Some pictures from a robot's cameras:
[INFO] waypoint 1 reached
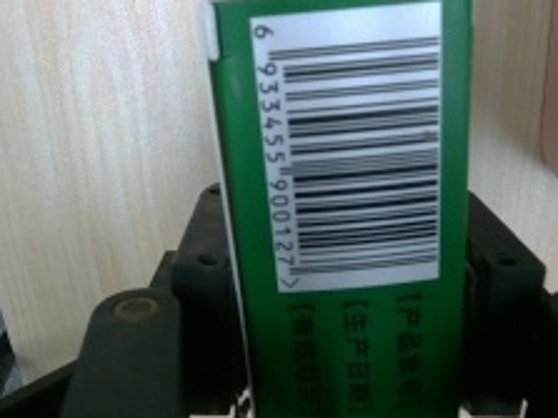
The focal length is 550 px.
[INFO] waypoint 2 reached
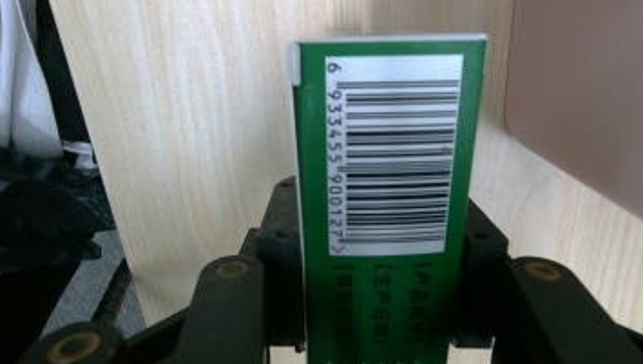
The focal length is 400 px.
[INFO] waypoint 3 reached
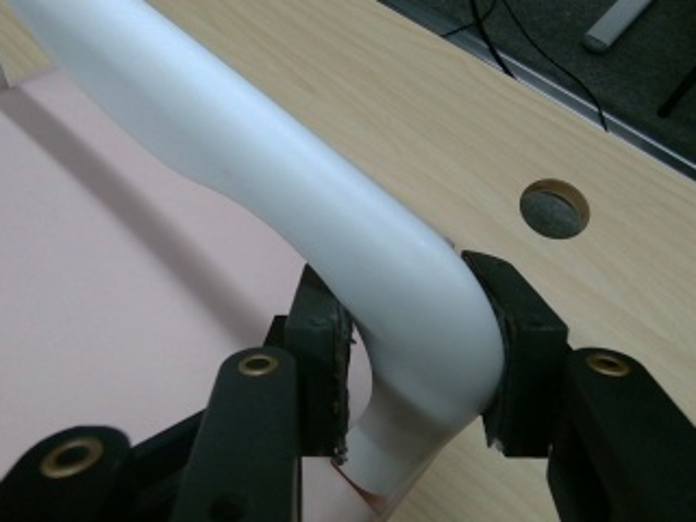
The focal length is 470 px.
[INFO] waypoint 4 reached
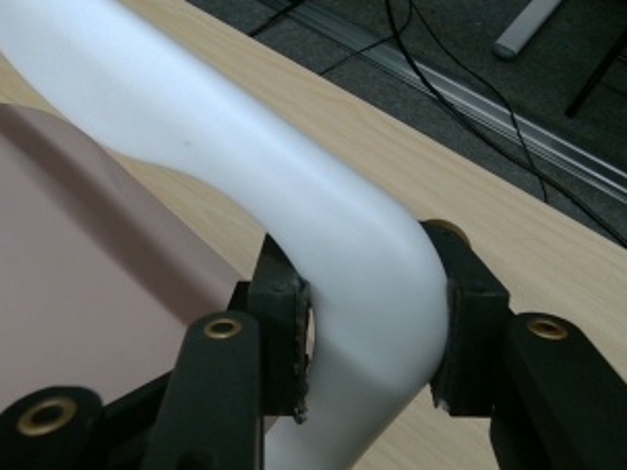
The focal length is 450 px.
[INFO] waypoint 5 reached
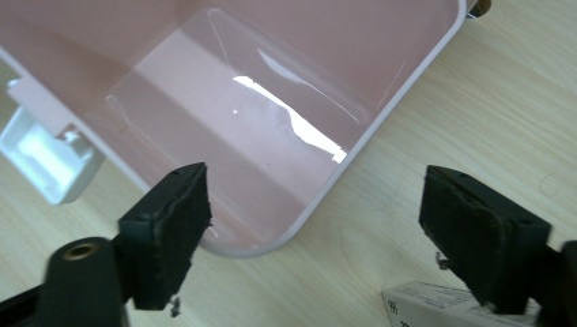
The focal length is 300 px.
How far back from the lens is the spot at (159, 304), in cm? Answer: 6.6 cm.
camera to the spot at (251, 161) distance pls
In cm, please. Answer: 24.0 cm.
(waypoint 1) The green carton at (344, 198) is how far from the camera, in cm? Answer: 6.9 cm.
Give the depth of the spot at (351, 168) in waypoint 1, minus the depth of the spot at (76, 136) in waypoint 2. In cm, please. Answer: -22.1 cm.
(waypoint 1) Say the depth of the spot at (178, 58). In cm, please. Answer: 19.4 cm.
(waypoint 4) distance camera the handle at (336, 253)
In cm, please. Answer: 7.9 cm.
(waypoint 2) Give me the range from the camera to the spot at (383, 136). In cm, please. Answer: 6.6 cm.
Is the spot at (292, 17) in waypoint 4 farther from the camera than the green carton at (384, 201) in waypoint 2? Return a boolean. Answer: True
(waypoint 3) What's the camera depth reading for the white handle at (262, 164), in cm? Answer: 8.2 cm.
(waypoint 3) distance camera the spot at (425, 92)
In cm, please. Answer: 38.4 cm.
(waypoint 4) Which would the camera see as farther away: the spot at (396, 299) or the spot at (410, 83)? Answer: The spot at (410, 83).
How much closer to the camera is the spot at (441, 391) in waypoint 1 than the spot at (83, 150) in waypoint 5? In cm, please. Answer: 4.2 cm.
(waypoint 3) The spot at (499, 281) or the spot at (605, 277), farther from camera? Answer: The spot at (605, 277).
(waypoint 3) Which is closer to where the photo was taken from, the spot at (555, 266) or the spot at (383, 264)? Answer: The spot at (383, 264).
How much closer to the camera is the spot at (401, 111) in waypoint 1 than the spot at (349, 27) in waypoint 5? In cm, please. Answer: 13.9 cm.
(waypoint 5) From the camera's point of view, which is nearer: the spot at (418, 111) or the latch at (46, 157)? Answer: The latch at (46, 157).
